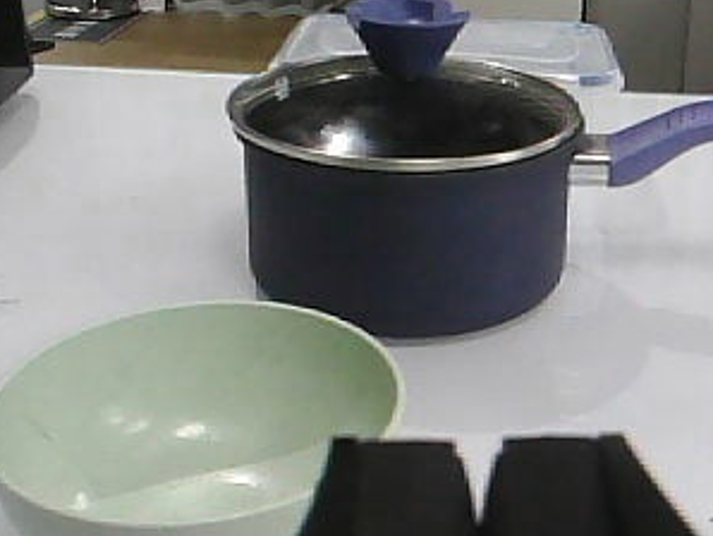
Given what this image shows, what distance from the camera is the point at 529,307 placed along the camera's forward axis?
1.862 feet

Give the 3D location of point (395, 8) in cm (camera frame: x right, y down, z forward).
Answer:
(1.9, -12.4, 56.0)

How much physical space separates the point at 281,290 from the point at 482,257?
102mm

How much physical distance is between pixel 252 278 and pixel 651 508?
0.518m

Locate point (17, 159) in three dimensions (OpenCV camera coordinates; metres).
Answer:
(-0.211, -0.069, 0.761)

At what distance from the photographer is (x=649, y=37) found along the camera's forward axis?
1580mm

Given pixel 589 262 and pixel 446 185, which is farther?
pixel 589 262

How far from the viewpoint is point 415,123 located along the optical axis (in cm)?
55.3

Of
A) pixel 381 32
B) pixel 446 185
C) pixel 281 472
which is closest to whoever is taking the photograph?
pixel 281 472

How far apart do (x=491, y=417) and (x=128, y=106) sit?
46.3 cm

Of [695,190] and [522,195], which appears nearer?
[522,195]

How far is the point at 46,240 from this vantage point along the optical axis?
2.135 feet

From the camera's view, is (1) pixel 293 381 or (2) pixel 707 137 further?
(2) pixel 707 137

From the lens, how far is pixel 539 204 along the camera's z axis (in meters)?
0.541

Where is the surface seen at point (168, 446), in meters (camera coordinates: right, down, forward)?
(-0.073, 0.069, 0.474)

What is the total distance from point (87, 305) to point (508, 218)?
0.689ft

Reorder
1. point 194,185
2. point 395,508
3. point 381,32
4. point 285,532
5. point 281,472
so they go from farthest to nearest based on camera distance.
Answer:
point 194,185 > point 381,32 > point 281,472 > point 285,532 > point 395,508

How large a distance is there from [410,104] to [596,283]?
0.137 metres

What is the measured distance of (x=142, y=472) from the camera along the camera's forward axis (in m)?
0.459

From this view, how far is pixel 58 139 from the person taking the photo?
0.794m

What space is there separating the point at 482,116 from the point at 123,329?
20.5cm

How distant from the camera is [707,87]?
1607mm

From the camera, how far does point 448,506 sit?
3.96 inches
